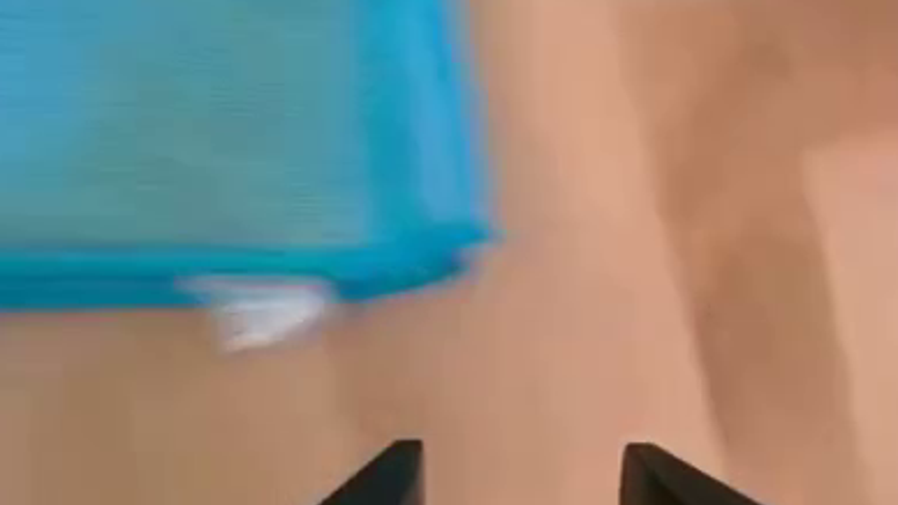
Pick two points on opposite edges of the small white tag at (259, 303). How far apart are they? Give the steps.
Physical size: about 1.5 cm
Edges: (259, 276), (259, 348)
Size in pixels = 348 - 276 = 72 px
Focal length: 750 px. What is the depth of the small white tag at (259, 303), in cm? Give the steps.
Depth = focal length * physical size / size in pixels = 750 * 1.5 / 72 = 15.6 cm
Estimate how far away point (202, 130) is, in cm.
15.6
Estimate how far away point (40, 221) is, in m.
0.147
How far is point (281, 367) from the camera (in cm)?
16.3
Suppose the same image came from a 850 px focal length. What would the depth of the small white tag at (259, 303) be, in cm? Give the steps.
Depth = focal length * physical size / size in pixels = 850 * 1.5 / 72 = 17.7 cm
